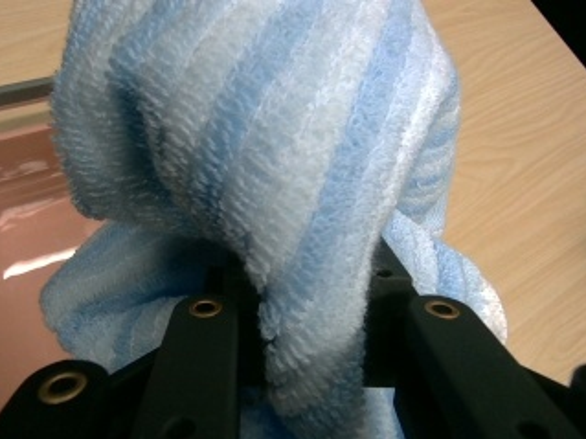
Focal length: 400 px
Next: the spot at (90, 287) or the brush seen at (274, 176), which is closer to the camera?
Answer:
not visible
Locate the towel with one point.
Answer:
(261, 157)
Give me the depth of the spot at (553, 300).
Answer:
roughly 39.0cm
